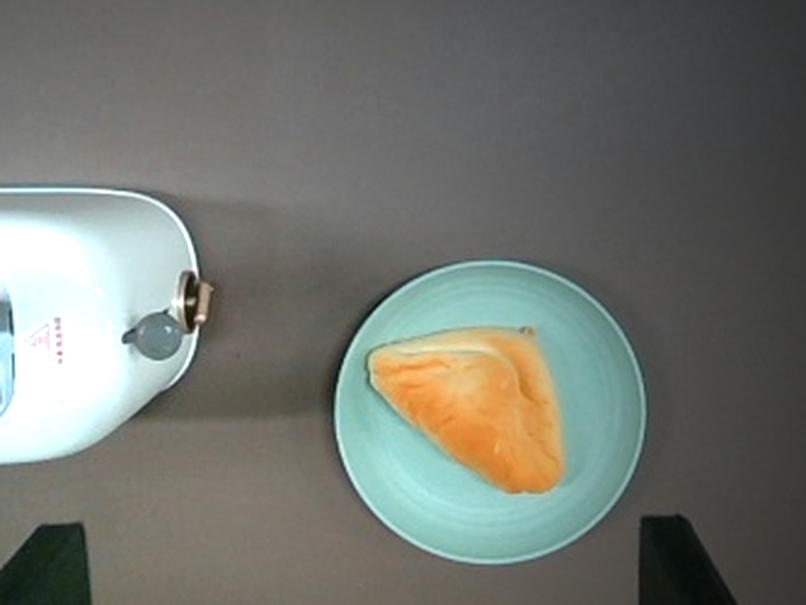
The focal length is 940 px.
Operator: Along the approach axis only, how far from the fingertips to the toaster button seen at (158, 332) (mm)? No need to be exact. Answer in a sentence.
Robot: In the gripper's forward direction, the gap from the tips to the toaster button seen at (158, 332) measures 318mm.
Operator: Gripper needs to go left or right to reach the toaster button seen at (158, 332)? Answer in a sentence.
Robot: Relative to the end effector, the toaster button seen at (158, 332) falls on the left.
